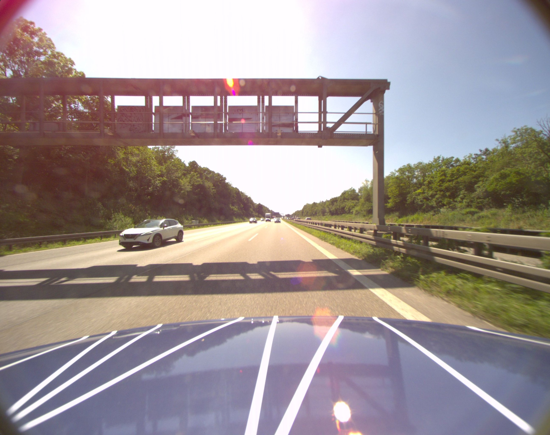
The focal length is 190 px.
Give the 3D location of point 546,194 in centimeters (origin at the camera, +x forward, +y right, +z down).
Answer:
(2203, 3089, -286)

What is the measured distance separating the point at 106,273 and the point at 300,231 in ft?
54.4

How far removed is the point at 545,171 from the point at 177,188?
5785 cm

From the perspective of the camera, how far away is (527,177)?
23.0m

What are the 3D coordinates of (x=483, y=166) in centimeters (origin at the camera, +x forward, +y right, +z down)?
(3447, 3704, -941)

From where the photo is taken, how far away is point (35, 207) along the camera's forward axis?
1693 centimetres

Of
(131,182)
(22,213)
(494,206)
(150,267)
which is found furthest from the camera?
(131,182)

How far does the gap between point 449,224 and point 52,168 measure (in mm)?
51940

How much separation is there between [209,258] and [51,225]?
703 inches

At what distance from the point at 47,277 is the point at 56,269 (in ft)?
4.35

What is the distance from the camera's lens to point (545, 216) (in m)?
20.3

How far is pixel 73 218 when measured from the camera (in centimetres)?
1898

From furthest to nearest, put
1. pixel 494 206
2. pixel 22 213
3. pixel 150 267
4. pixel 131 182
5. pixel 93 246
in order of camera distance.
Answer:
pixel 131 182
pixel 494 206
pixel 22 213
pixel 93 246
pixel 150 267

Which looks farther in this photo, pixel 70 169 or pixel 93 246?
pixel 70 169

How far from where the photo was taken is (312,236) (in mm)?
15375

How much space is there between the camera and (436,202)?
3584 cm

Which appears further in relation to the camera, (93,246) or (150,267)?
(93,246)

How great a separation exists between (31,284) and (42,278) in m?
0.64

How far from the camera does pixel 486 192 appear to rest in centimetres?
2767

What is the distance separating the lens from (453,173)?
34.9 metres

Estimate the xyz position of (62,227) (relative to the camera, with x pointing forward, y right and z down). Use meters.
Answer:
(16.72, -18.47, 0.66)

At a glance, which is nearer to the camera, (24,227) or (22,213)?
(24,227)

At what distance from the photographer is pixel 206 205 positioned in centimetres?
5848
